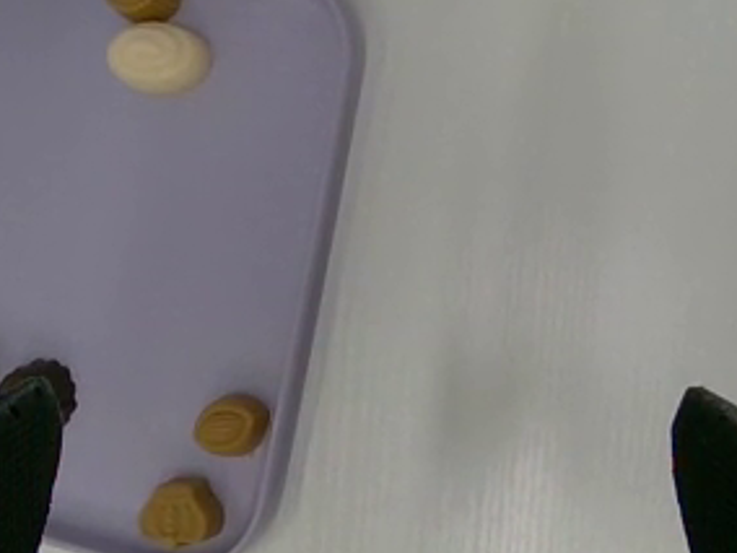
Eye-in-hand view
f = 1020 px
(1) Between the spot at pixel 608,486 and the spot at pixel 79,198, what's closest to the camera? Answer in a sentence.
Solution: That's the spot at pixel 608,486.
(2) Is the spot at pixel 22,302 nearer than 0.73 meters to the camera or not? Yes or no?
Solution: Yes
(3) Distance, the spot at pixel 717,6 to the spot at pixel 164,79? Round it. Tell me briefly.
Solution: Just about 0.19 meters.
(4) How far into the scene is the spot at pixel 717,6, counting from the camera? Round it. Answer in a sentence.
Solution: The depth is 0.33 meters.
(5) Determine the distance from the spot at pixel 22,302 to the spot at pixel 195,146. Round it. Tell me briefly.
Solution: Looks like 0.09 meters.
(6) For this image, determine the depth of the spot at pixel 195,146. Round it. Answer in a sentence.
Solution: I'd estimate 0.37 meters.
